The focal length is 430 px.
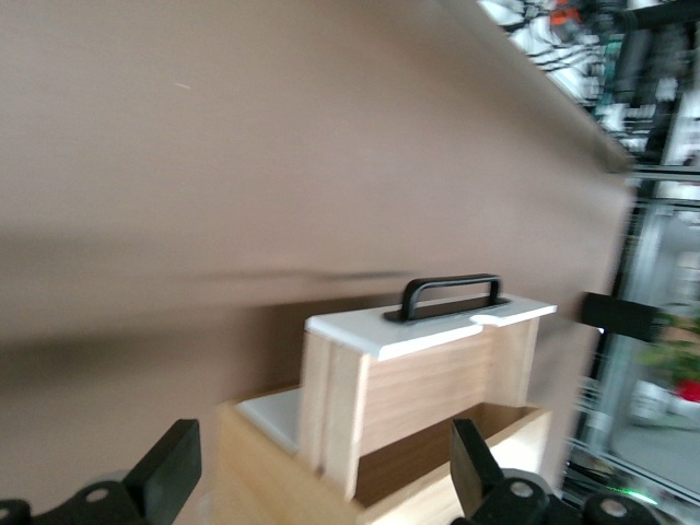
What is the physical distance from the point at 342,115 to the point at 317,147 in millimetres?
48

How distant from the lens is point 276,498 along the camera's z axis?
1.226ft

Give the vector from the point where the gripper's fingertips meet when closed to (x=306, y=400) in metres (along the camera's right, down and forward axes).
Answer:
(-0.029, 0.051, 0.194)

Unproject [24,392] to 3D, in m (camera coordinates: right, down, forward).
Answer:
(-0.241, 0.092, 0.308)

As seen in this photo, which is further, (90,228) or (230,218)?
(230,218)

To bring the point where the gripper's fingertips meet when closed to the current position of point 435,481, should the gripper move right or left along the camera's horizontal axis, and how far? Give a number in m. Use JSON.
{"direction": "right", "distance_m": 0.081}

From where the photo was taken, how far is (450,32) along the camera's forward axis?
1.797 ft

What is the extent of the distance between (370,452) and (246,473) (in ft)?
0.405

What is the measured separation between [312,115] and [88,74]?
19.9cm

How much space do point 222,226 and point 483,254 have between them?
50.4 cm

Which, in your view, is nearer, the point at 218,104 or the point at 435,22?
the point at 218,104

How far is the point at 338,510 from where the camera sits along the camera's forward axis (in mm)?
325

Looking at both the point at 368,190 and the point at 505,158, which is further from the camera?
the point at 505,158

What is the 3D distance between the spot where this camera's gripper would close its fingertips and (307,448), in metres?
0.218

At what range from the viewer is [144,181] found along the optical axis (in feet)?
1.093

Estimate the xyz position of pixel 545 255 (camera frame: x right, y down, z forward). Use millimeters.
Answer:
(433, -27, 953)

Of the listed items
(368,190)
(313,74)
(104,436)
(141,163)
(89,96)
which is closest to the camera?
(89,96)

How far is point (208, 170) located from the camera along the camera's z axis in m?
0.367

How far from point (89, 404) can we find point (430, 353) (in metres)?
0.342

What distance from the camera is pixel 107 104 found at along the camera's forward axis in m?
0.303

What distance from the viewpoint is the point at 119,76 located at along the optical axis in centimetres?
30.5

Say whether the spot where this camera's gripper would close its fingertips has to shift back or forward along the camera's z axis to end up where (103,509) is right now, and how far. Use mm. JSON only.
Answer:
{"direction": "back", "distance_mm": 67}

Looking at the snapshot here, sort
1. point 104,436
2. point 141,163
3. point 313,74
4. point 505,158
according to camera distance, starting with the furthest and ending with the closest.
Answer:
point 505,158
point 313,74
point 104,436
point 141,163

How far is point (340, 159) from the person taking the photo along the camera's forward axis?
1.537 feet

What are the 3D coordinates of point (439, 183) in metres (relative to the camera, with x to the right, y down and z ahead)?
(0.123, -0.121, 0.609)

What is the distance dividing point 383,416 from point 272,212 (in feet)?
0.792

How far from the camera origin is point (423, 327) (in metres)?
0.352
